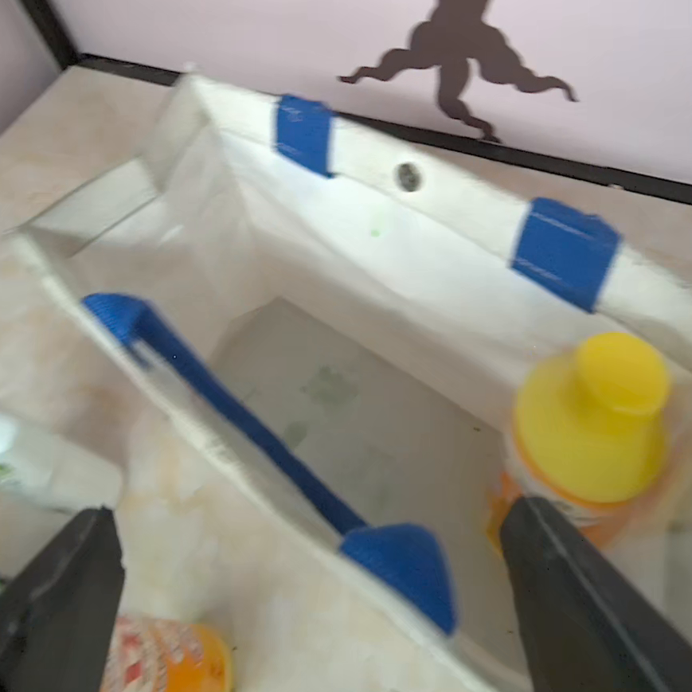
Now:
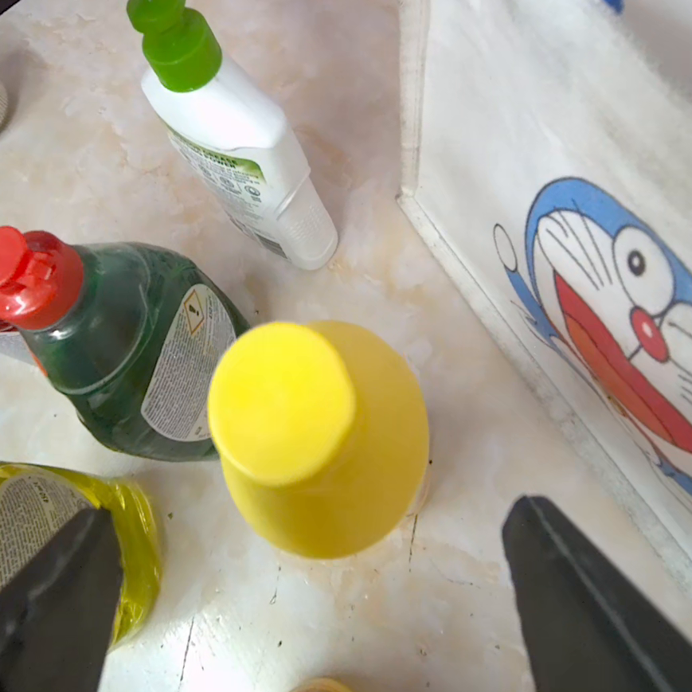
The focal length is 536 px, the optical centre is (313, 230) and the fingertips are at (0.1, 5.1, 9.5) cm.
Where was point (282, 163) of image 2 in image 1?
[27, 454]
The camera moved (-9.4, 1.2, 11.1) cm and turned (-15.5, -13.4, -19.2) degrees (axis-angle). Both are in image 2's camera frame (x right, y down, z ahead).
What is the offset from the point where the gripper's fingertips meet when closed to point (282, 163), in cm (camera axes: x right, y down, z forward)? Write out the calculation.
Match in image 1: (27, 454)
Lens distortion: small
Corrected for the turn = (27, 454) rotated by (15.5, 13.4, 19.2) degrees = (155, 216)
Parallax in x = 155 − 282 = -127 px
Pixels from centre = 155 − 313 = -158 px
Depth = (focal length × move right − pixels from centre × move ahead) / parallax = (536 × (-9.4) − (-158) × 11.1) / (-127) = (-5038.4 − (-1753.8)) / (-127) = -3284.6 / (-127) = 25.9 cm
Right of the camera ≈ -1.5 cm
Down from the camera ≈ -3.0 cm
Offset = (right, down, depth) − fingertips = (-1.5, -3.0, 25.9) − (0.1, 5.1, 9.5) = (-1.6, -8.1, 16.4) cm
Between the fingers? no
